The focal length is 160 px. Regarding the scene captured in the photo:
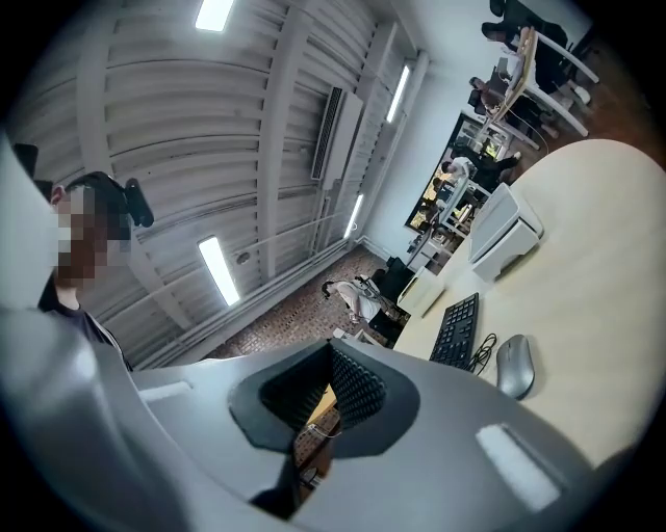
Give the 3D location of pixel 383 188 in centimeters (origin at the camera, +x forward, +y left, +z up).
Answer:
(401.3, -140.9, 206.1)

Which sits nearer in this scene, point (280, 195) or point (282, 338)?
point (280, 195)

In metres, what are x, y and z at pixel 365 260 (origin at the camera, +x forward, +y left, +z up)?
(4.891, -1.047, 0.084)

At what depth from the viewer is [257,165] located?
170.8 cm

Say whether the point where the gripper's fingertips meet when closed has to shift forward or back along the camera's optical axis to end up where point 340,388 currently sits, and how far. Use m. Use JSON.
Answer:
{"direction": "back", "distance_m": 0.021}

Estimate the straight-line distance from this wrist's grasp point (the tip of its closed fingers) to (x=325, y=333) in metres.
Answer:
3.13

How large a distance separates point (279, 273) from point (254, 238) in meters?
1.19

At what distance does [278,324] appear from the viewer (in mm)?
2841

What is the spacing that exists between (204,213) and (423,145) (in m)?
4.58

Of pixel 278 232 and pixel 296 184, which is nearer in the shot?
pixel 296 184

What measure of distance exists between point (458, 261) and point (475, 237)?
0.29 metres

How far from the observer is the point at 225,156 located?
1.32 m

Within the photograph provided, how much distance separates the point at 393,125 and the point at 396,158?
0.84 metres

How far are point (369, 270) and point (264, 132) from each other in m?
4.06

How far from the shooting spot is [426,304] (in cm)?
60.4

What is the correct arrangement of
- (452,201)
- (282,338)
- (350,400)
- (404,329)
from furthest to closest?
(282,338)
(452,201)
(404,329)
(350,400)

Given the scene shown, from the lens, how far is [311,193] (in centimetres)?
285.2

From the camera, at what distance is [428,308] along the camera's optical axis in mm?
605

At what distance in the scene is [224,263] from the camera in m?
1.51

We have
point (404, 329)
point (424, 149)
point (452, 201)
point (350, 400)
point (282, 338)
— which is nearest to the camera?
point (350, 400)

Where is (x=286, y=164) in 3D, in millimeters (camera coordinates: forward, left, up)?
(2032, 666, 1433)

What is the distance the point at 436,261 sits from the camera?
3495mm

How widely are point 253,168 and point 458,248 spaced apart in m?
2.24

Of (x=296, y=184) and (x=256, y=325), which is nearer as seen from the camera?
(x=296, y=184)

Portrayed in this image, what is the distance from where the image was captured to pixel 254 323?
107.12 inches

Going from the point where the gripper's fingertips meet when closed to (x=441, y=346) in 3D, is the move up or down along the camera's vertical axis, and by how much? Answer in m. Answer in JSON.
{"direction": "down", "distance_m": 0.156}

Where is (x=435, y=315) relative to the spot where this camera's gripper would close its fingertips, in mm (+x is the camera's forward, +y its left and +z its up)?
(417, -400, -148)
